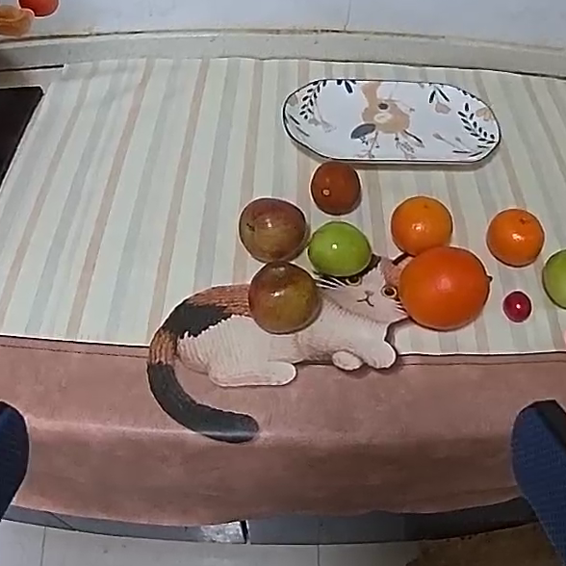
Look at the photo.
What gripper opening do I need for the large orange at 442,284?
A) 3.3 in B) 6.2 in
A) 3.3 in

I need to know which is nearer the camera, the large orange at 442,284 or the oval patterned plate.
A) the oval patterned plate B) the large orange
B) the large orange

